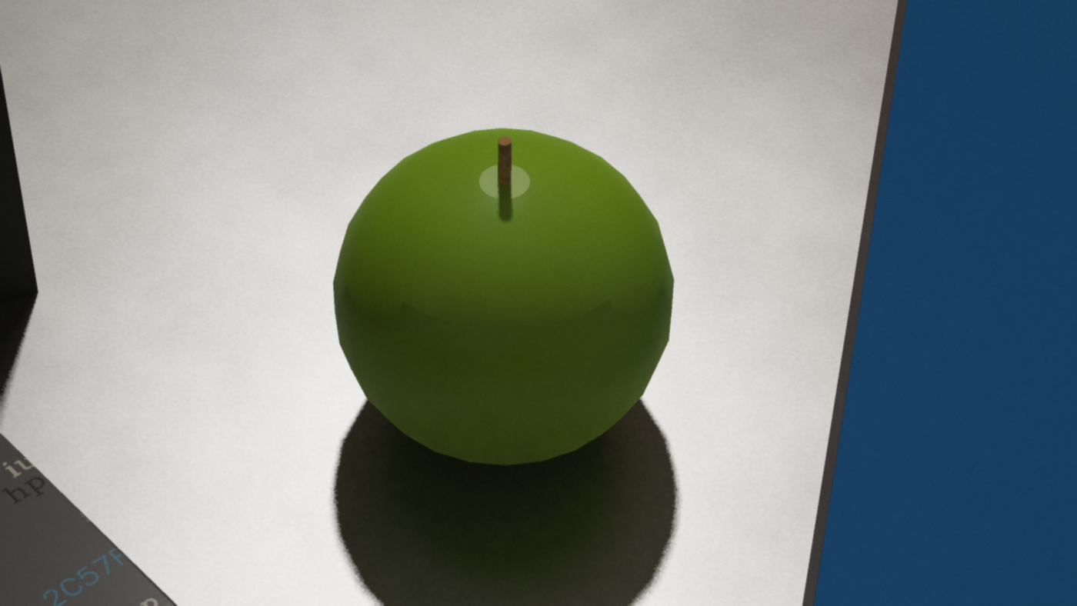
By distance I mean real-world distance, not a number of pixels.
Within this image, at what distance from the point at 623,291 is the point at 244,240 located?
11.0 centimetres

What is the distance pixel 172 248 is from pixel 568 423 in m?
0.114

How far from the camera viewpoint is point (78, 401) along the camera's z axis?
1.790 feet

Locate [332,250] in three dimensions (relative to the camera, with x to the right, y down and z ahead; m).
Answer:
(-0.044, -0.011, 0.577)

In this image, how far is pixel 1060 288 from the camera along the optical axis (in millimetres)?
1718

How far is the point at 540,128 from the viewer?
0.605 m

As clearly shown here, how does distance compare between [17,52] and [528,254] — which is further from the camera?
[17,52]

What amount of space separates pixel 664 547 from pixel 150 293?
125mm

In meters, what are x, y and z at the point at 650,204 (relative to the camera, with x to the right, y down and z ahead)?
(0.024, -0.021, 0.588)

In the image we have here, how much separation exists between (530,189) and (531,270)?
0.056 feet

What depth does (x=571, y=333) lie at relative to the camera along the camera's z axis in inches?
19.54

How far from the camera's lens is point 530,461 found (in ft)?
1.704

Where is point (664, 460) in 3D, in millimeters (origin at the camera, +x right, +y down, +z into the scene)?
(25, 31, 537)

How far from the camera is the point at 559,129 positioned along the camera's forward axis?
60.5 cm

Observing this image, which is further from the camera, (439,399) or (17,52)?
(17,52)

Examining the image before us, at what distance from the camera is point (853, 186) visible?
1.946ft

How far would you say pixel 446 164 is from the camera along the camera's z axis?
50.9cm

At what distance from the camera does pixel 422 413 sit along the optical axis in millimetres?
506

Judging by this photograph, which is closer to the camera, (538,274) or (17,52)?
(538,274)

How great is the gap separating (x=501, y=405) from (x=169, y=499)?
7.4 centimetres

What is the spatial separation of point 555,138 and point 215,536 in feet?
0.331
